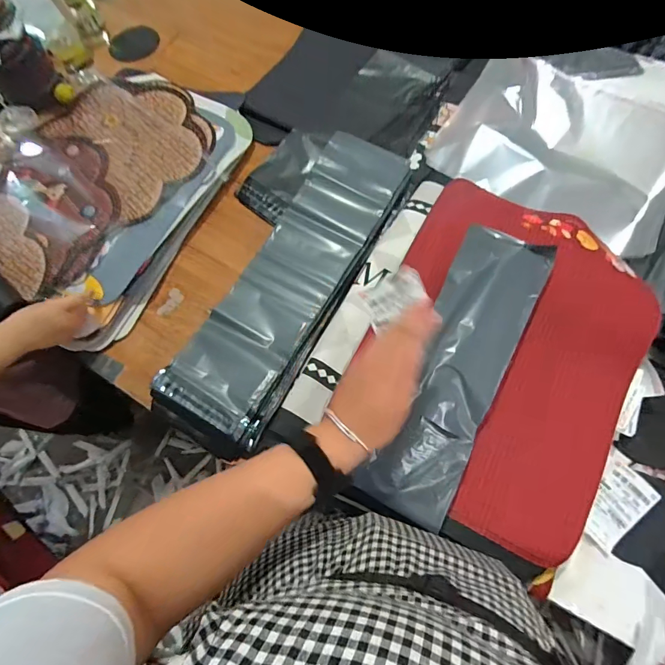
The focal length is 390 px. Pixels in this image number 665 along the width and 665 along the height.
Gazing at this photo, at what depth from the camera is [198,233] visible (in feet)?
2.620

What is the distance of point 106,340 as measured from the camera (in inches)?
28.72

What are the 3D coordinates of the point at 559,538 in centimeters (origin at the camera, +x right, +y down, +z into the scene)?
(30.9, 27.9, 53.5)

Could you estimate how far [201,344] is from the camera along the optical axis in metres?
0.679

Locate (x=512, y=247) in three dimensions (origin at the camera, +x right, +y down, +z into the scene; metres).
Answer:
(0.287, -0.135, 0.626)

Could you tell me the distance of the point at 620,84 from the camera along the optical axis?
0.964 m

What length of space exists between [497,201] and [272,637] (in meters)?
0.768

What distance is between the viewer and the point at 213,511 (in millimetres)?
357

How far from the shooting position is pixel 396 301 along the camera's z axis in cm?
48.3

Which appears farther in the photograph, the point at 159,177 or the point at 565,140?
the point at 565,140

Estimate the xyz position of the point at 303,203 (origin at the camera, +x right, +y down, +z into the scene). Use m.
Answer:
(-0.056, -0.253, 0.771)

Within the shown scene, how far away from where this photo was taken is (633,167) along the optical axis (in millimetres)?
858

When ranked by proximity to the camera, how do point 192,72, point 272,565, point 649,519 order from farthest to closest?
point 192,72
point 649,519
point 272,565

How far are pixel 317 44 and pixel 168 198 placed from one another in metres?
0.510

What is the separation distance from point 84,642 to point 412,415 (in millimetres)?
414

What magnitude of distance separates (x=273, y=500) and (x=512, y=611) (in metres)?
0.236

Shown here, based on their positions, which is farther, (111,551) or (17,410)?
(17,410)

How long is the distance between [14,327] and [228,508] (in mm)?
524

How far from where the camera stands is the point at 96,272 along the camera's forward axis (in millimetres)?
713

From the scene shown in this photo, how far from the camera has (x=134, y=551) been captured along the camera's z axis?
1.067 ft

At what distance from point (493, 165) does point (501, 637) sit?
83.4 cm

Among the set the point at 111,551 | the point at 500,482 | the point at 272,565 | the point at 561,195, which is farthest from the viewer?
the point at 561,195

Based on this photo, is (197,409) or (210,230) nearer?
(197,409)
